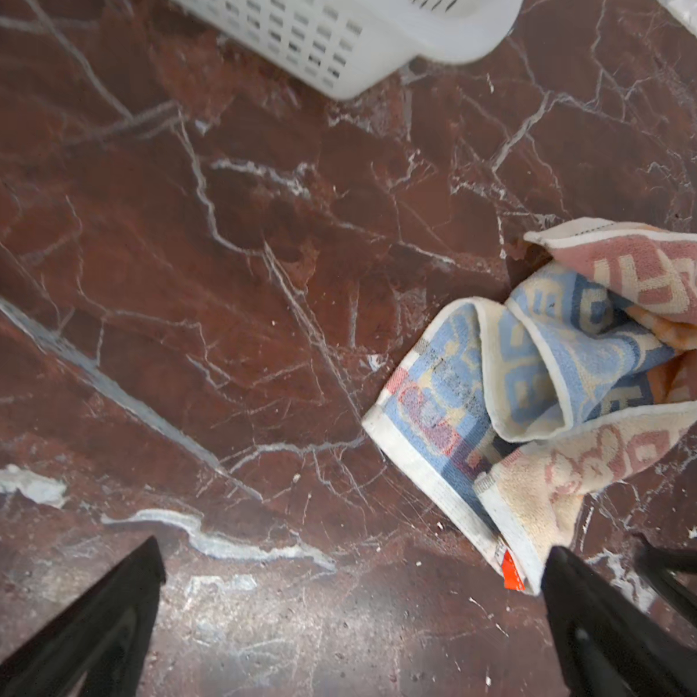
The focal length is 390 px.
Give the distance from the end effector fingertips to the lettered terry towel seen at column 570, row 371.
The fingertips are 194 millimeters from the lettered terry towel seen at column 570, row 371.

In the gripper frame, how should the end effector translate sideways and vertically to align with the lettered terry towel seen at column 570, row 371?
The in-plane displacement from the gripper axis to the lettered terry towel seen at column 570, row 371 amounts to 133 millimeters right and 28 millimeters down.

